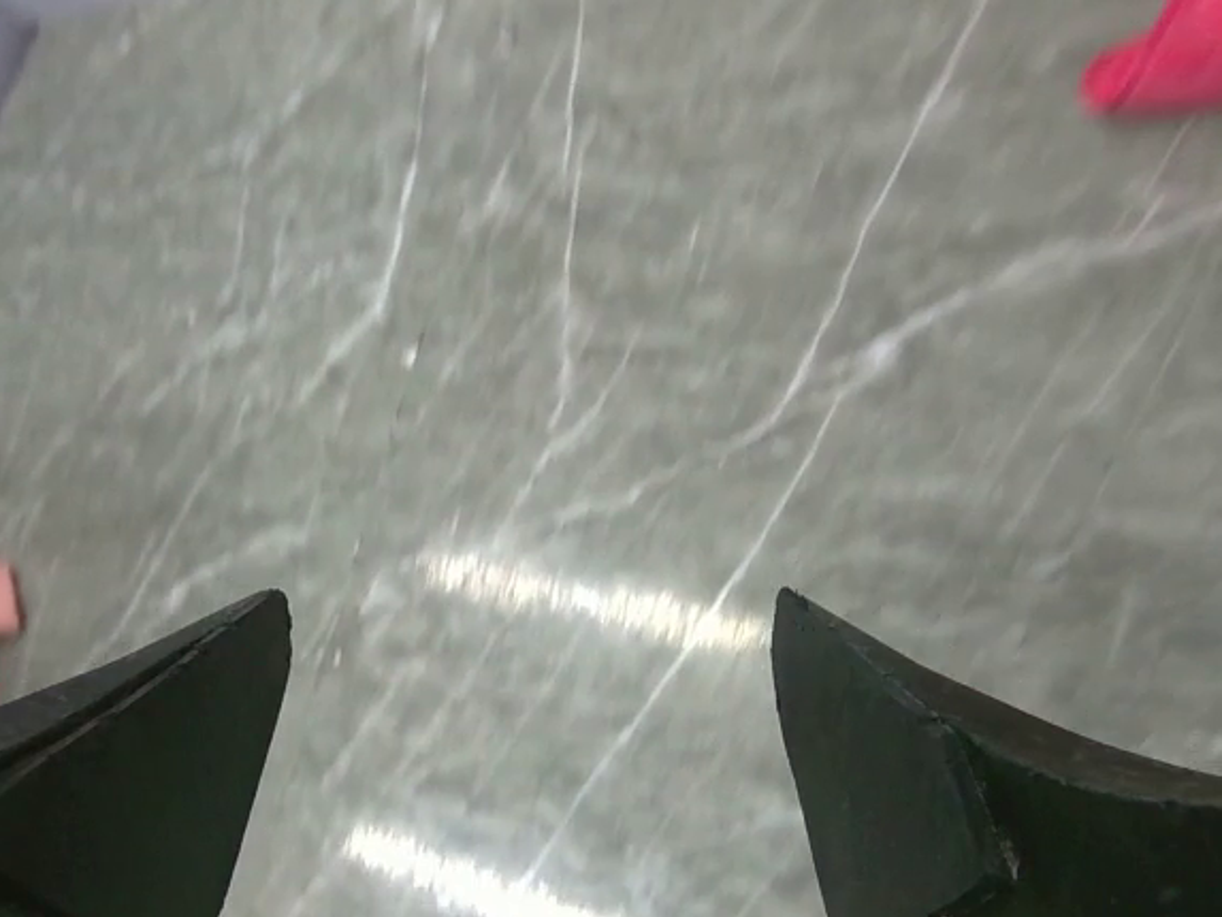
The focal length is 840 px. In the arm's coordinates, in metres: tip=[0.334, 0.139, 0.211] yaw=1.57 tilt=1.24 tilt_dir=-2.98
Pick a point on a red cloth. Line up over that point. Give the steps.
Red cloth: pixel (1167, 69)
Where the gripper would land: (767, 707)
Gap right in the picture ≈ 0.171 m
Gap up in the picture ≈ 0.228 m
Picture right, in the arm's axes = (cos(yaw), sin(yaw)) = (cos(1.57), sin(1.57)) = (0.001, 1.000)
Picture up, in the arm's axes = (-sin(yaw), cos(yaw)) = (-1.000, 0.001)
Move = gap right × picture right + gap up × picture up = 0.171 × (0.001, 1.000) + 0.228 × (-1.000, 0.001) = (-0.228, 0.171) m
Goal = tip + move = (0.334, 0.139) + (-0.228, 0.171) = (0.106, 0.310) m
Distance to move = √((-0.228)² + 0.171²) = 0.285 m
Already lined up (within 0.02 m)? 0.285 ≥ 0.02, so no
